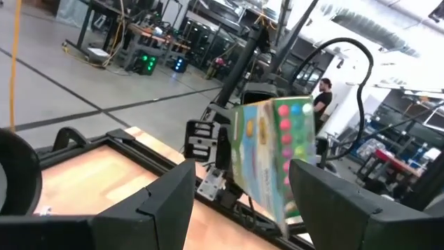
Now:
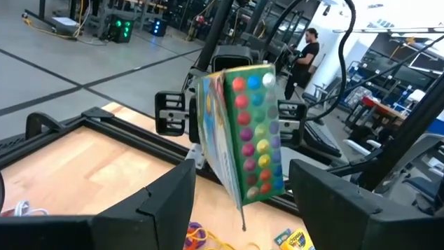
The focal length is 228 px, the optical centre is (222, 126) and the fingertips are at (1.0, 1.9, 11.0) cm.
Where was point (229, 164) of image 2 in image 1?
[271, 179]
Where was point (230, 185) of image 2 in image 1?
[269, 200]
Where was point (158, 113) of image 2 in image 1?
[187, 139]
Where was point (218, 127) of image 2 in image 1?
[260, 147]
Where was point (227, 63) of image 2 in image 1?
[255, 98]
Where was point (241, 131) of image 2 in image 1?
[283, 149]
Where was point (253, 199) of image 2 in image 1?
[290, 213]
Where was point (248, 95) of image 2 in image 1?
[291, 120]
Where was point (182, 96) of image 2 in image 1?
[210, 125]
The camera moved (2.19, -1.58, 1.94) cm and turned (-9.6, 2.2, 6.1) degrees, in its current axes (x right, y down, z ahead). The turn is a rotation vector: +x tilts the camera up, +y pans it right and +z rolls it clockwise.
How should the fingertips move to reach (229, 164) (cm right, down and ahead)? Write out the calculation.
In image 1: (271, 179)
Lens distortion: small
Corrected for the turn = (271, 179) rotated by (9.6, -2.2, -6.1) degrees = (264, 135)
Shift in x = 264 − 229 = 35 px
Pixels from centre = 264 − 222 = 42 px
Depth = (focal length × move right − pixels from centre × move ahead) ÷ shift = (228 × 2.19 − 42 × 1.94) ÷ 35 = (499.32 − 81.48) ÷ 35 = 417.84 ÷ 35 = 11.9 cm
Right of the camera = (x − centre x) × depth ÷ focal length = (229 − 222) × 11.9 ÷ 228 = 0.4 cm
Down from the camera = (y − centre y) × depth ÷ focal length = (164 − 126) × 11.9 ÷ 228 = 2.0 cm
Offset = (right, down, depth) − fingertips = (0.4, 2.0, 11.9) − (1.0, 1.9, 11.0) = (-0.6, 0.1, 0.9) cm
Between the fingers? maybe
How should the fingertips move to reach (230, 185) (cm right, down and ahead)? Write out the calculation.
In image 1: (269, 200)
Lens distortion: small
Corrected for the turn = (269, 200) rotated by (9.6, -2.2, -6.1) degrees = (264, 155)
Shift in x = 264 − 230 = 34 px
Pixels from centre = 264 − 222 = 42 px
Depth = (focal length × move right − pixels from centre × move ahead) ÷ shift = (228 × 2.19 − 42 × 1.94) ÷ 34 = (499.32 − 81.48) ÷ 34 = 417.84 ÷ 34 = 12.3 cm
Right of the camera = (x − centre x) × depth ÷ focal length = (230 − 222) × 12.3 ÷ 228 = 0.4 cm
Down from the camera = (y − centre y) × depth ÷ focal length = (185 − 126) × 12.3 ÷ 228 = 3.2 cm
Offset = (right, down, depth) − fingertips = (0.4, 3.2, 12.3) − (1.0, 1.9, 11.0) = (-0.6, 1.3, 1.3) cm
Between the fingers? maybe
